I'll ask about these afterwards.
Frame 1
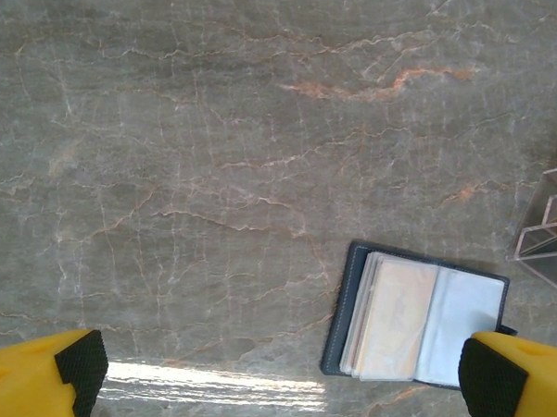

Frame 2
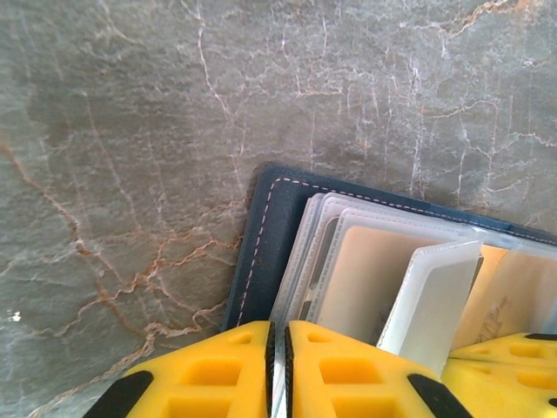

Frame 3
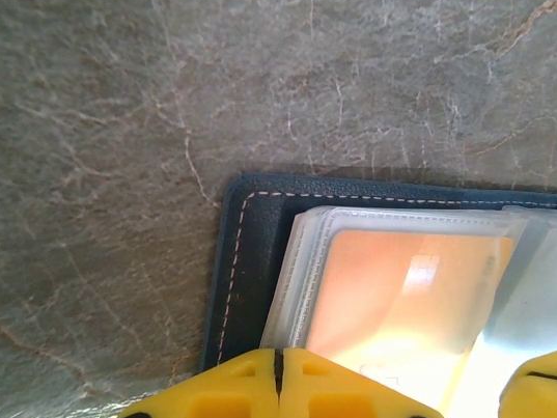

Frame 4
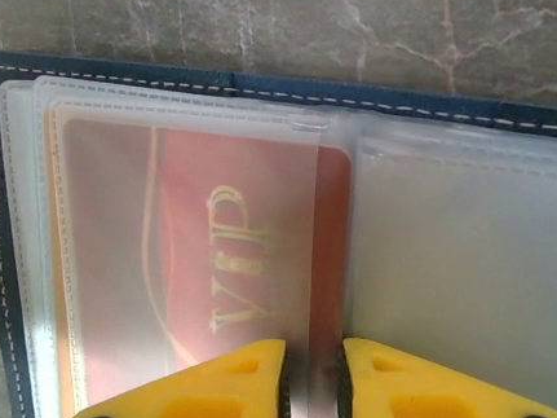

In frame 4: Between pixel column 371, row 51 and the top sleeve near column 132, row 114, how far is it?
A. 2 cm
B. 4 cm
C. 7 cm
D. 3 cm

B

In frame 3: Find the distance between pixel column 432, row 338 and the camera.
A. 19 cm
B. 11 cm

B

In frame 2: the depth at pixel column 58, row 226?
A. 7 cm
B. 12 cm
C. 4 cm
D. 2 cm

A

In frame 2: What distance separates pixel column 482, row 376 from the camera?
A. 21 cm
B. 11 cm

B

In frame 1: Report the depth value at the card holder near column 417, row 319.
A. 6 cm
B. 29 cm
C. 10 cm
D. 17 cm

B

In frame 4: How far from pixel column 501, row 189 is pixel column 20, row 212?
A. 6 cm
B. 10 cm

B

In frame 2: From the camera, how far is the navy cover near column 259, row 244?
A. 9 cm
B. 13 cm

A

